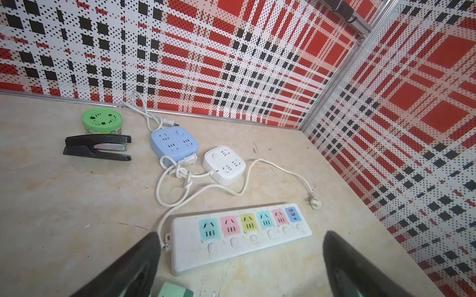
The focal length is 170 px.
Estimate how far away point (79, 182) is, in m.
0.302
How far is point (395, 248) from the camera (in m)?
0.511
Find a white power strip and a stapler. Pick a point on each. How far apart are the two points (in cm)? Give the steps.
White power strip: pixel (210, 237), depth ≈ 29.3 cm
Stapler: pixel (83, 145), depth ≈ 31.6 cm
Difference in the image plane ≈ 28.8 cm
Depth difference = 31.6 - 29.3 = 2.3 cm
Straight-line distance = √(difference in the image plane² + depth difference²) = √(28.8² + 2.3²) = 28.9 cm
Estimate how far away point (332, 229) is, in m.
0.464
